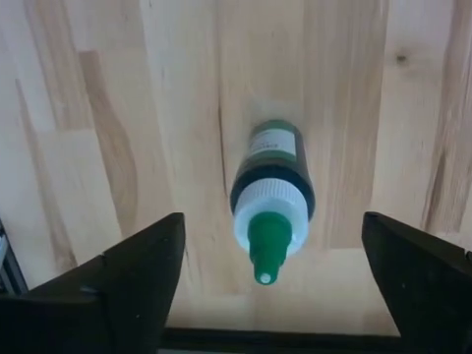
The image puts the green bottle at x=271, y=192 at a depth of 0.110m.
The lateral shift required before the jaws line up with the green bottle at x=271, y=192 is 0.004m left.
